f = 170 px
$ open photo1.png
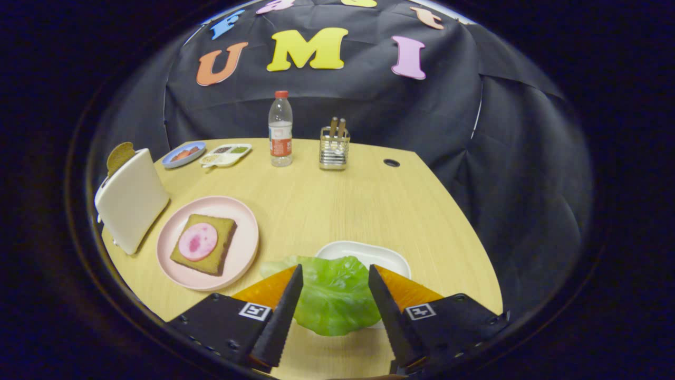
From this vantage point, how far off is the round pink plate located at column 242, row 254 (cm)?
20 cm
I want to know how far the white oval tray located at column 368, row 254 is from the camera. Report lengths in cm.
24 cm
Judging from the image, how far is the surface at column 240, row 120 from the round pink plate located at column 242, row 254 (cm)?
76 cm
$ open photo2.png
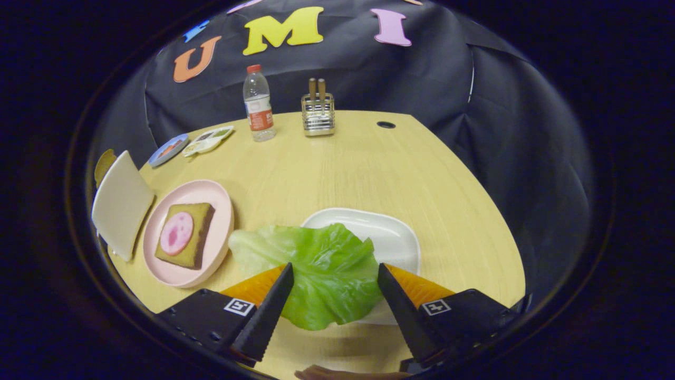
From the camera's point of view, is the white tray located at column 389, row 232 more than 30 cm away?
no
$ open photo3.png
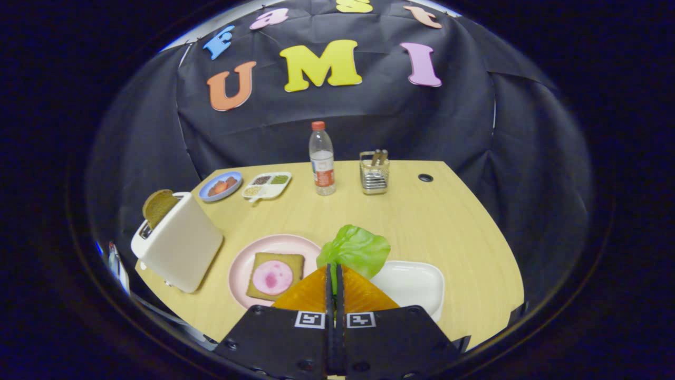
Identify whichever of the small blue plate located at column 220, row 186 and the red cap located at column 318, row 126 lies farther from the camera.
the small blue plate
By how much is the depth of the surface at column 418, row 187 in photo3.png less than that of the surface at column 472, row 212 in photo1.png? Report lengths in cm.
15 cm
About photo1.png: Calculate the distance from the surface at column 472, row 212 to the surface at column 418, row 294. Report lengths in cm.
81 cm
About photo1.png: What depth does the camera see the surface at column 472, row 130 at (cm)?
63 cm
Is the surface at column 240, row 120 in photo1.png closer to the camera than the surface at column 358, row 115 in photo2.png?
no
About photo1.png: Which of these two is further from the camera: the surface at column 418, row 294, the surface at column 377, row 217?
the surface at column 377, row 217
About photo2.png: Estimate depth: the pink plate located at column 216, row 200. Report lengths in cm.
21 cm
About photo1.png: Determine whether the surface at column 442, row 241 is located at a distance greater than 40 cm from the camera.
no
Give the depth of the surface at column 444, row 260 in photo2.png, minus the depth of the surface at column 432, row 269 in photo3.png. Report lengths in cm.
-8 cm
